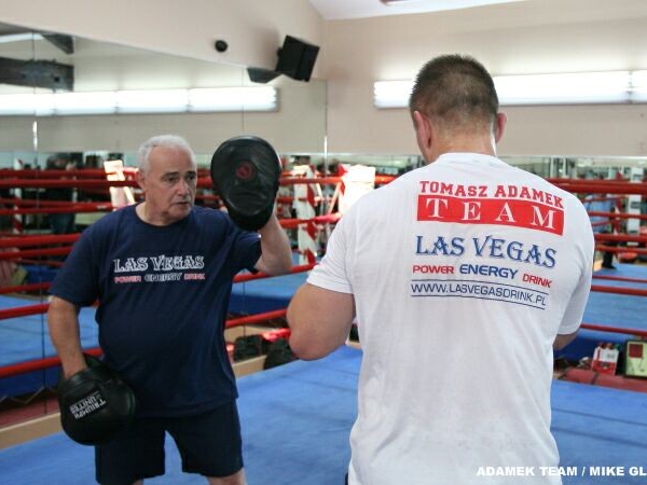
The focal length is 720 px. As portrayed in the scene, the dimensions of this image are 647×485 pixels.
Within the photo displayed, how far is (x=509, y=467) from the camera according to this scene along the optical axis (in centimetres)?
114

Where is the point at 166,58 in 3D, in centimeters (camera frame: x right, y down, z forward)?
(-101, -119, 467)

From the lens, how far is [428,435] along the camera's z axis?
3.79 ft

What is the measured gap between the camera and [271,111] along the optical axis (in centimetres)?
566

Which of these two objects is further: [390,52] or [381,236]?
[390,52]

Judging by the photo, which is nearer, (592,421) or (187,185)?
(187,185)

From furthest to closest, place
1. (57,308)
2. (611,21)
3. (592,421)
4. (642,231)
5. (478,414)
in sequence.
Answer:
(642,231), (611,21), (592,421), (57,308), (478,414)

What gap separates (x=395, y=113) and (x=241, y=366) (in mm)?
2406

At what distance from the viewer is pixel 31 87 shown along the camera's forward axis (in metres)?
3.77

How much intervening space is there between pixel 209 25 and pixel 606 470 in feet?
12.1

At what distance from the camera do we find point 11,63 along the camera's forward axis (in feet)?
12.0

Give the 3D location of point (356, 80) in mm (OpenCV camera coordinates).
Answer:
(273, -1344, 5961)

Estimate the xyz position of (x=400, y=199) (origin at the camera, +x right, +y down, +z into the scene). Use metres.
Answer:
(0.12, -0.07, 1.16)

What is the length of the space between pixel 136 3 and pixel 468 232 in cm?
371

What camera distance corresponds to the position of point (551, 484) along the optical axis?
1.17 meters

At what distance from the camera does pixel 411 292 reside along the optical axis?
3.77ft

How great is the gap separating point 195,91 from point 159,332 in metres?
3.35

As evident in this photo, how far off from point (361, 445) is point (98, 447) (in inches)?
42.2

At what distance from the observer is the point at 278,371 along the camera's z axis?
157 inches

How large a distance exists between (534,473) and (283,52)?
15.4 feet

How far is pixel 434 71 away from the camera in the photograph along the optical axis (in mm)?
1233

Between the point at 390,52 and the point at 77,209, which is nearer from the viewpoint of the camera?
the point at 77,209

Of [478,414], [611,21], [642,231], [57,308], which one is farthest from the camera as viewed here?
[642,231]
